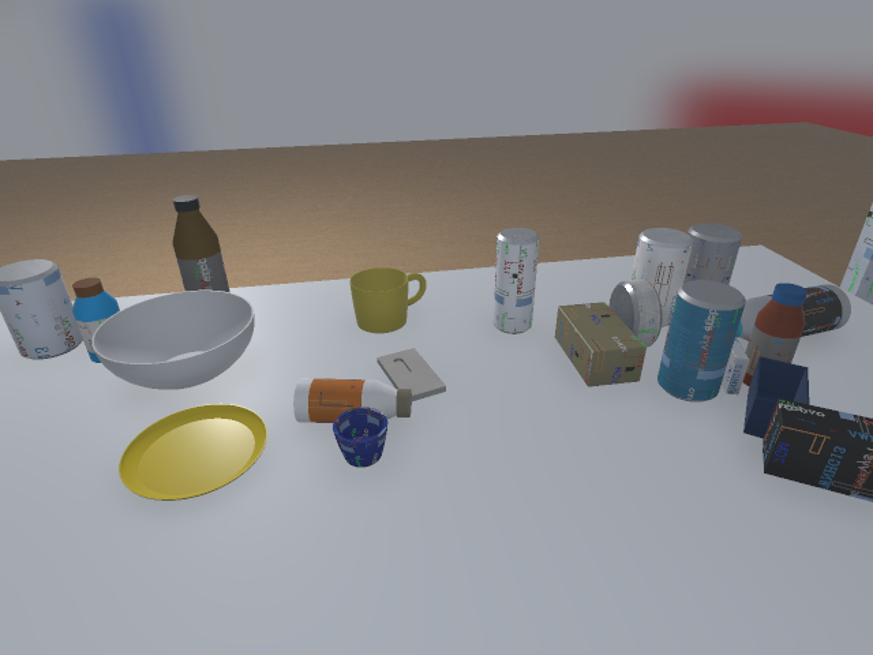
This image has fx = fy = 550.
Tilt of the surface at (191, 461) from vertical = 90 degrees
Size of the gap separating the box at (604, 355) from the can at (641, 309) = 0.7 cm
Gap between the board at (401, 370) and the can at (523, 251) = 12.3 cm
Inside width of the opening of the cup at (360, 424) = 4.6 cm
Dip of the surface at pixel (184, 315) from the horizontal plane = 60 degrees
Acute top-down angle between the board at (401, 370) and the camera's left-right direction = 65 degrees
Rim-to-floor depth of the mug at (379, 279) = 6.2 cm
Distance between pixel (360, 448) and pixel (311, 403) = 8.5 cm
